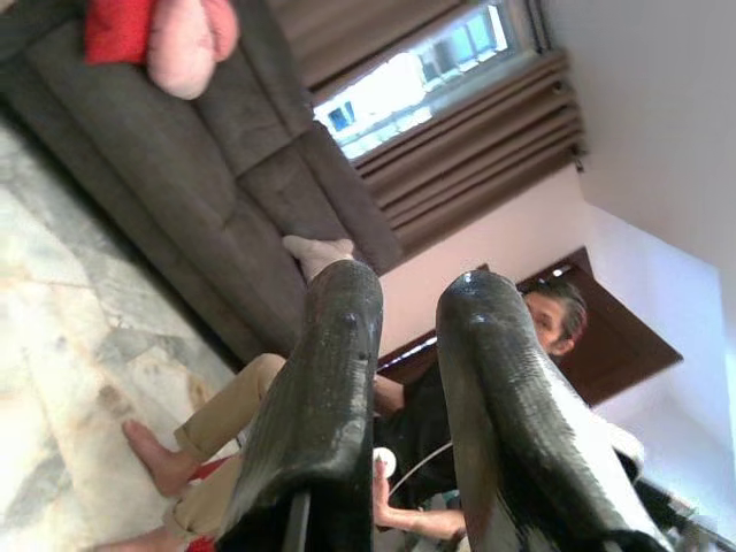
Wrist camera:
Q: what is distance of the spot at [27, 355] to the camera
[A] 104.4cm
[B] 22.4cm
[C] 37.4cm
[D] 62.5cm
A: A
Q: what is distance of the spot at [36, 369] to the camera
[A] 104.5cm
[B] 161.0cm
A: A
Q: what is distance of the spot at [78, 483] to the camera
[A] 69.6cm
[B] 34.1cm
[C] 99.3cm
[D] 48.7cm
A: C
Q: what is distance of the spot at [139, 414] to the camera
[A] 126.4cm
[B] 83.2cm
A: A
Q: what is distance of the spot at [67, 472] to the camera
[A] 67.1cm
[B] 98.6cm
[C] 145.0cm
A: B
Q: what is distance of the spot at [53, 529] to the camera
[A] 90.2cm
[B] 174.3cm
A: A
